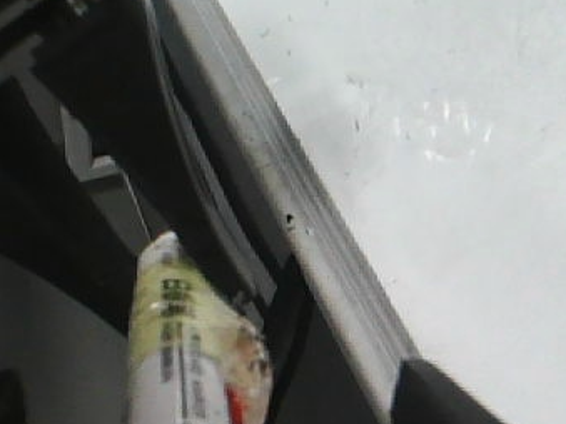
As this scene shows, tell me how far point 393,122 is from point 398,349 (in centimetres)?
7.4

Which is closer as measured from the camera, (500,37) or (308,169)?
(500,37)

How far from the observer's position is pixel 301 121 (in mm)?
294

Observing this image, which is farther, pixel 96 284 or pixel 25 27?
pixel 96 284

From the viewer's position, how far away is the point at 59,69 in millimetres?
149

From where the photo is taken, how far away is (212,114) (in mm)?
328

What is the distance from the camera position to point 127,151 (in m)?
0.159

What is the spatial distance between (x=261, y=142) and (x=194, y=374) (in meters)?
0.180

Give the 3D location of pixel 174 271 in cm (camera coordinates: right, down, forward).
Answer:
(-2.2, 1.2, 16.3)

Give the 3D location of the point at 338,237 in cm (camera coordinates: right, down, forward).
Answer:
(1.8, 0.9, 27.2)

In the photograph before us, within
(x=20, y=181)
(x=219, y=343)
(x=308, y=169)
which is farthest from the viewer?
(x=308, y=169)

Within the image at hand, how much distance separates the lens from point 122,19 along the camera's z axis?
0.485 ft

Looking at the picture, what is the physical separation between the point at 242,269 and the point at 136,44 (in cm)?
5.5

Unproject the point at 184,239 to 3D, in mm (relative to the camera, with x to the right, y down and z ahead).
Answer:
(-20, 6, 168)

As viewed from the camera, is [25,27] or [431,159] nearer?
[25,27]

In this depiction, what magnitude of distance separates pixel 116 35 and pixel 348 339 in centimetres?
14.0

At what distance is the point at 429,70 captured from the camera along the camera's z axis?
268 mm

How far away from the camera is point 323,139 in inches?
11.27

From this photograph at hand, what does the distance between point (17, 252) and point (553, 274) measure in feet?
0.472

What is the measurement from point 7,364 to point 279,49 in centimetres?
99.1

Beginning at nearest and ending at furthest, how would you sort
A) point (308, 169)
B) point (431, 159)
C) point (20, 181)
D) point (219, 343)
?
1. point (219, 343)
2. point (20, 181)
3. point (431, 159)
4. point (308, 169)

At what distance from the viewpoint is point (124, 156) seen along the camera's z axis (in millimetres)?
159

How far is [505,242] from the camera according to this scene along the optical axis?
241 mm
